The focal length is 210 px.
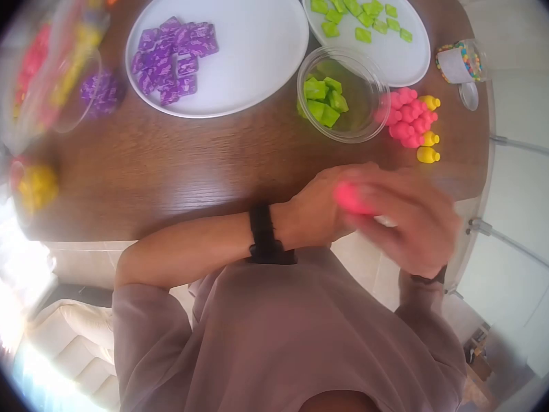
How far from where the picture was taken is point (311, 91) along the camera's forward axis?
207 mm

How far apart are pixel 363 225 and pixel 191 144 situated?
0.685ft

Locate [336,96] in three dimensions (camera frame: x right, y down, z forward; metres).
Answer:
(0.070, -0.125, 0.210)

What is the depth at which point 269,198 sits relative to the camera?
0.906 feet

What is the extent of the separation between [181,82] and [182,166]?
0.336ft

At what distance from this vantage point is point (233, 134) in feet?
0.788

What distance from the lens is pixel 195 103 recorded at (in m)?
0.204

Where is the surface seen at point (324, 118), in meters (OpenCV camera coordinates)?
(0.057, -0.102, 0.226)

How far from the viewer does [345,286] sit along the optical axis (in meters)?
0.304

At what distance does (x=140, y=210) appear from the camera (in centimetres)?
24.7

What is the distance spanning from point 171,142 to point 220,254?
146mm

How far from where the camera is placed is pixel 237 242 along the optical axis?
217mm

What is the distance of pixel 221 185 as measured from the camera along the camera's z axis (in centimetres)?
25.5

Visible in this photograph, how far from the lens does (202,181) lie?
0.819 feet

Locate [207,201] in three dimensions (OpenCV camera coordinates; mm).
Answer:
(-85, -5, 259)
